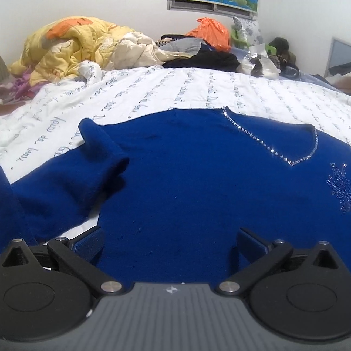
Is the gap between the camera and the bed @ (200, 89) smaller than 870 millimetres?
yep

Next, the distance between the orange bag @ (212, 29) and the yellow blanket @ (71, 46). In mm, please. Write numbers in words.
one thousand eighty-two millimetres

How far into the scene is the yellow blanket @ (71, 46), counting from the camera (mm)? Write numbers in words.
six hundred three millimetres

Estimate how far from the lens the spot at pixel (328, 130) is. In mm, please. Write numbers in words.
three hundred fifty-eight millimetres

